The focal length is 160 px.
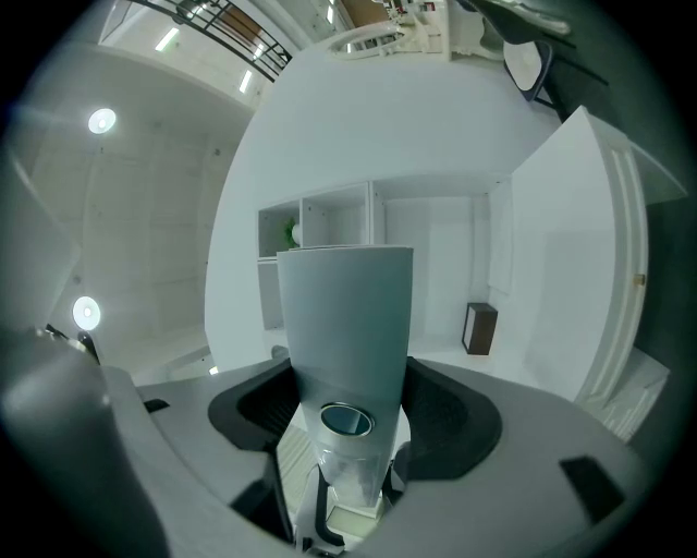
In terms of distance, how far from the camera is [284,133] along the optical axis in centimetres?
95.1

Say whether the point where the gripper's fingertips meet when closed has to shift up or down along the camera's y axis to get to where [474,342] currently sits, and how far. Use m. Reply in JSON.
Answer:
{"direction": "down", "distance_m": 0.208}

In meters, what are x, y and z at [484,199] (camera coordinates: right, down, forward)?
(0.612, -0.362, 0.583)

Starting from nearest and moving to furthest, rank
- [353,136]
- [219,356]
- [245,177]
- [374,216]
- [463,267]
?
1. [374,216]
2. [463,267]
3. [353,136]
4. [245,177]
5. [219,356]

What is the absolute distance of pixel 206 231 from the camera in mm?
3519

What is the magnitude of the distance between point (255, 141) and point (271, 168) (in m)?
0.482

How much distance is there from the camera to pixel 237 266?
51.11 inches

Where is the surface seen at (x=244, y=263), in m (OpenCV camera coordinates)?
(-0.885, -0.139, 1.252)

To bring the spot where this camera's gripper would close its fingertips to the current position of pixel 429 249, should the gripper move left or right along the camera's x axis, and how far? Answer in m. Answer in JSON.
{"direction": "right", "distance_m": 0.384}

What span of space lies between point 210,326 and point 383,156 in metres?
2.597

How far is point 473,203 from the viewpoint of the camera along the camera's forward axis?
2.005 ft

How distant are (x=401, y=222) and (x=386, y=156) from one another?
14.45 inches

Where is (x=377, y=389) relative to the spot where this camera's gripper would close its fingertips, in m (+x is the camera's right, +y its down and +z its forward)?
(0.029, 0.034, 0.008)

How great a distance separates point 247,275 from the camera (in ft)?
4.094

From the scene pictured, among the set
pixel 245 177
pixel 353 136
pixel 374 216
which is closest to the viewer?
pixel 374 216

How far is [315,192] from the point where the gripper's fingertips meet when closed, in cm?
69.7

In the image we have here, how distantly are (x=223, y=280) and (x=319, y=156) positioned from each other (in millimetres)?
1459

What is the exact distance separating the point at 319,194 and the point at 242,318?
135.7 cm

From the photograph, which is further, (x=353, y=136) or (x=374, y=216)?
(x=353, y=136)

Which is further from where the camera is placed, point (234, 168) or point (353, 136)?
point (234, 168)

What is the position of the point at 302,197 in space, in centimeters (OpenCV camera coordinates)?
(-20.9, -36.4, 67.3)

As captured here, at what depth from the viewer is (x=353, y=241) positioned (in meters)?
0.865

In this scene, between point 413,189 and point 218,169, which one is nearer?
point 413,189

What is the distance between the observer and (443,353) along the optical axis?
617mm

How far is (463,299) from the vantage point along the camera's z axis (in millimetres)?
683

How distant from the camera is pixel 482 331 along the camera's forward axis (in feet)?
1.774

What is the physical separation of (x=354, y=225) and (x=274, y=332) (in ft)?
2.421
